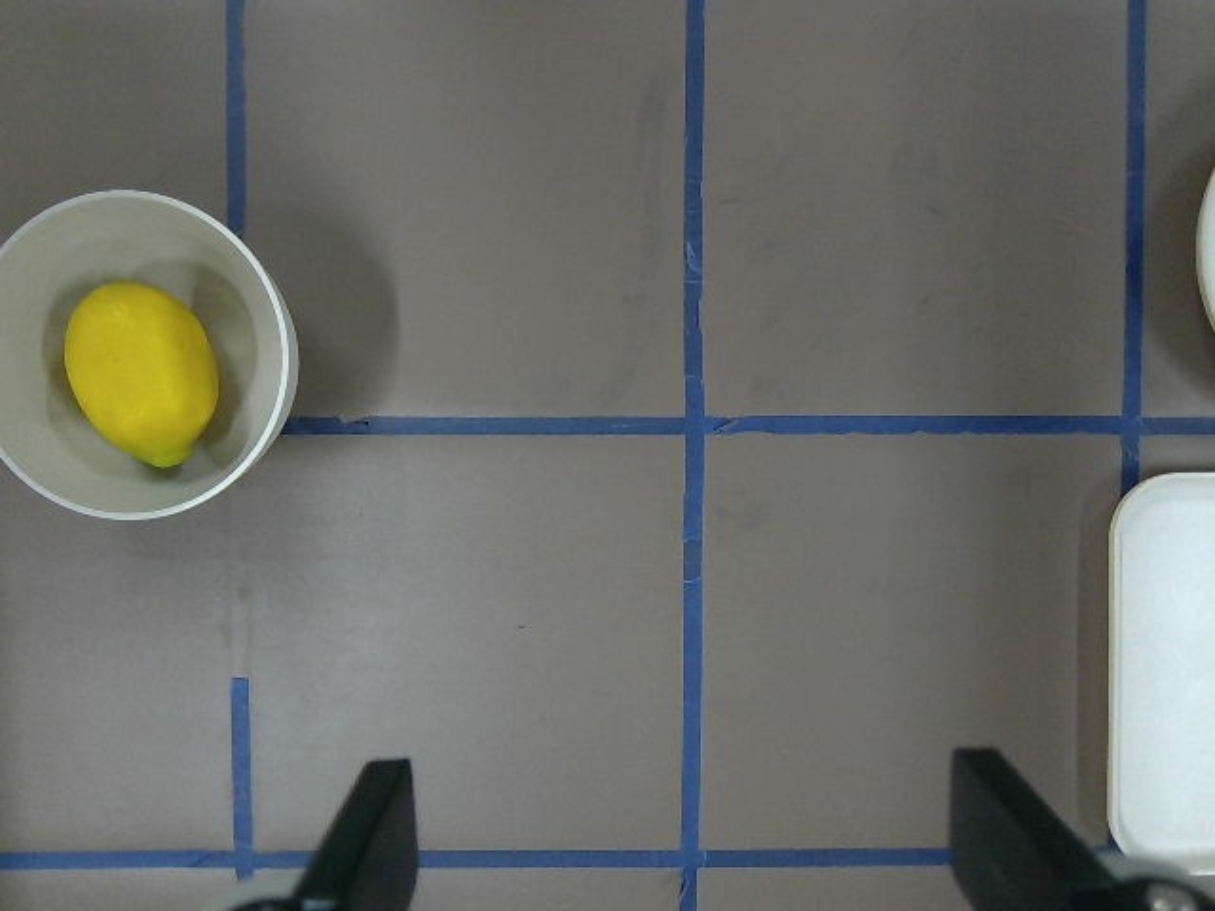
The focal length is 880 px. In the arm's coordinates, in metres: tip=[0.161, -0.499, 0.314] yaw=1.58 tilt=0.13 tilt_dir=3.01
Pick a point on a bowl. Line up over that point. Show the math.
Bowl: pixel (59, 456)
Going straight down, the gripper lands at: (630, 576)
Gap right in the picture ≈ -0.278 m
Gap up in the picture ≈ 0.070 m
Picture right, in the arm's axes = (cos(yaw), sin(yaw)) = (cos(1.58), sin(1.58)) = (-0.009, 1.000)
Picture up, in the arm's axes = (-sin(yaw), cos(yaw)) = (-1.000, -0.009)
Move = gap right × picture right + gap up × picture up = -0.278 × (-0.009, 1.000) + 0.070 × (-1.000, -0.009) = (-0.067, -0.279) m
New position = tip + move = (0.161, -0.499) + (-0.067, -0.279) = (0.094, -0.778) m
Distance to move = √((-0.067)² + (-0.279)²) = 0.287 m
Lined up to begin with (within 0.02 m)? 0.287 ≥ 0.02, so no
